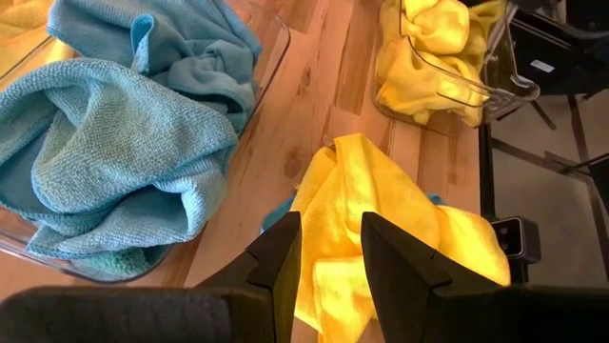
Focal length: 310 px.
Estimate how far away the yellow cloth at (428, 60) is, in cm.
38.1
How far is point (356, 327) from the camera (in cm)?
26.5
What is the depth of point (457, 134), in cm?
43.7
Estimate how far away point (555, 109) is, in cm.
192.9
